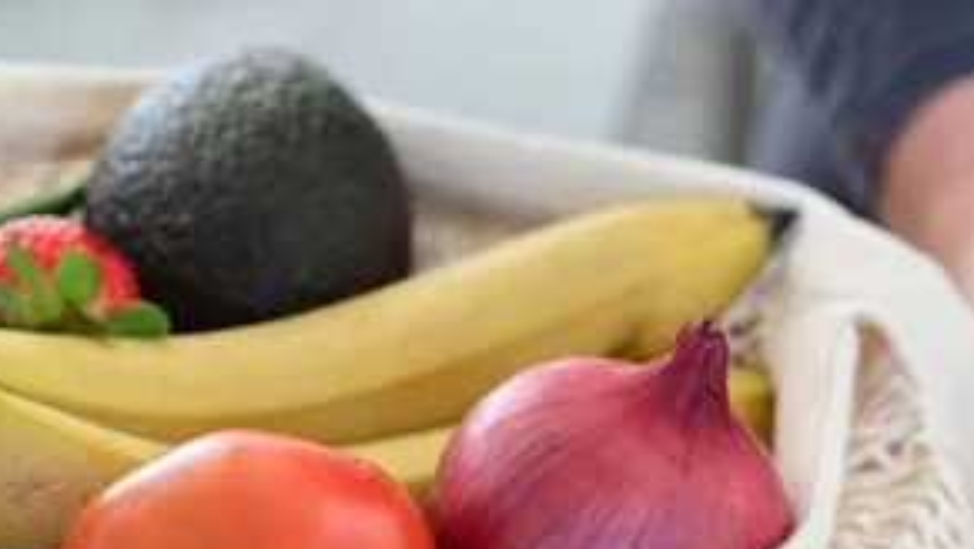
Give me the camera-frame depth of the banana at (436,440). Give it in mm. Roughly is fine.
780 mm
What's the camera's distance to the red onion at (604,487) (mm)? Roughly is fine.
711 mm
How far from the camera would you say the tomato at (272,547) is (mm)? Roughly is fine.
677 mm
